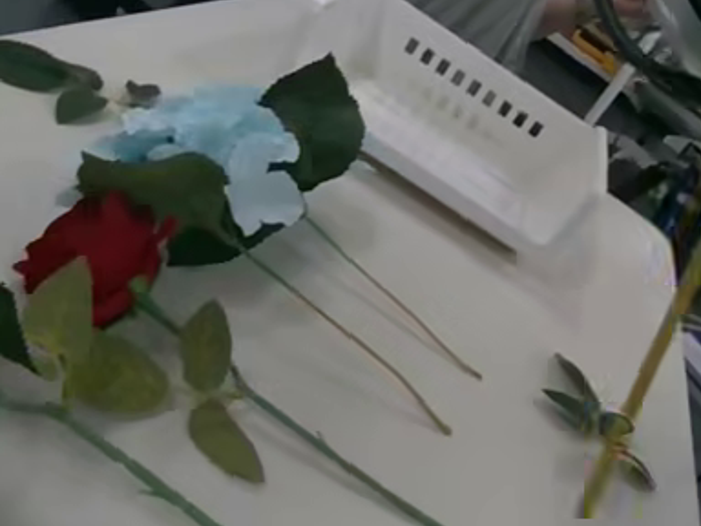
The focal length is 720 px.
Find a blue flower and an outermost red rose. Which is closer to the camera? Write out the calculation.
Blue flower: pixel (245, 141), depth ≈ 45.6 cm
Outermost red rose: pixel (117, 241), depth ≈ 38.8 cm
Compare the depths: 38.8 < 45.6
Closer: outermost red rose
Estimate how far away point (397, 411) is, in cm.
51.1
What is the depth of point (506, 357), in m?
0.64
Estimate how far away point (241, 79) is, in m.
0.77
